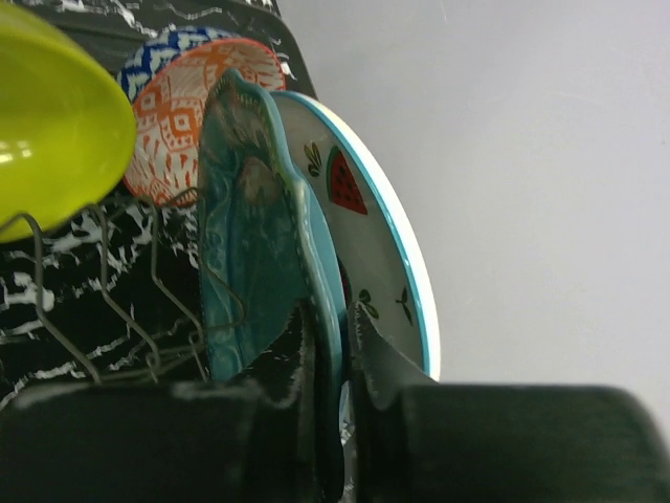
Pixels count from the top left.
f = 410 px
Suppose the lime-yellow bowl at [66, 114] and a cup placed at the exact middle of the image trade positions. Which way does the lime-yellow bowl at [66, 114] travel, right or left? right
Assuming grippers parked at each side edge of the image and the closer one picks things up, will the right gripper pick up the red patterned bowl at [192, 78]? no
